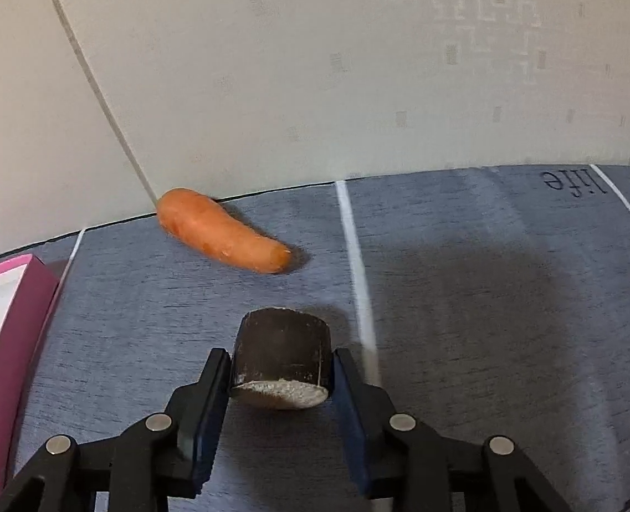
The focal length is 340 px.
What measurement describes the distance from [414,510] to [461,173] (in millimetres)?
194

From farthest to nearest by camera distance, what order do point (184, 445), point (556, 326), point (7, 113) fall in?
1. point (7, 113)
2. point (556, 326)
3. point (184, 445)

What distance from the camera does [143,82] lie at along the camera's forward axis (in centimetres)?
15.4

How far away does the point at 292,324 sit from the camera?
0.373 ft

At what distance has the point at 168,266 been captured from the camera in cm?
18.4

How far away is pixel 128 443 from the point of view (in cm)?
6.3

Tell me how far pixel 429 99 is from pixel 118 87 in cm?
17.6

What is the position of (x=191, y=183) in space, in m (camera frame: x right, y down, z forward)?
(-0.080, -0.048, 0.208)

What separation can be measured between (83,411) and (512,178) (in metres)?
0.279

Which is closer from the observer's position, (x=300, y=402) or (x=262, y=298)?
(x=300, y=402)

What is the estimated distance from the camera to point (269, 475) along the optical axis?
104mm

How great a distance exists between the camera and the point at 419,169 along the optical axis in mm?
205

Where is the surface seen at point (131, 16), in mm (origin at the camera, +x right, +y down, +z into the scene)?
(-90, -126, 124)

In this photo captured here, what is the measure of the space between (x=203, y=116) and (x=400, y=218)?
123mm

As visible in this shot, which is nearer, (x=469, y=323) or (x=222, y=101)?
(x=469, y=323)

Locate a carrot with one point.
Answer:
(222, 231)

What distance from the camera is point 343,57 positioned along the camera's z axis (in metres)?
0.154

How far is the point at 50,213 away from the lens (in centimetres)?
21.3
